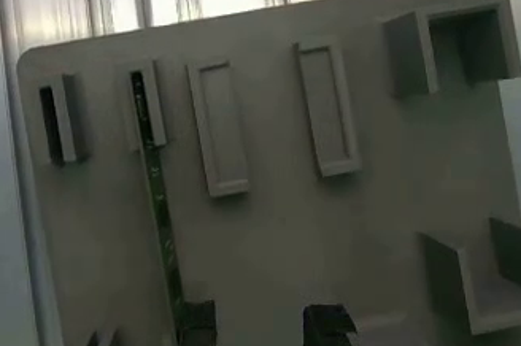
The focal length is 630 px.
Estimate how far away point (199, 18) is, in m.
0.282
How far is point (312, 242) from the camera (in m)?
0.271
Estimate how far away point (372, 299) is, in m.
0.272
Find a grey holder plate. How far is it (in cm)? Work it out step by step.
Location: (312, 157)
Opposite edges: (54, 272), (514, 191)
Apparent size = sqrt((514 - 54)**2 + (272 - 191)**2) = 467 px
True size ~ 20.3 cm
Distance = focal length * true size / apparent size = 630 * 20.3 / 467 = 27.4 cm
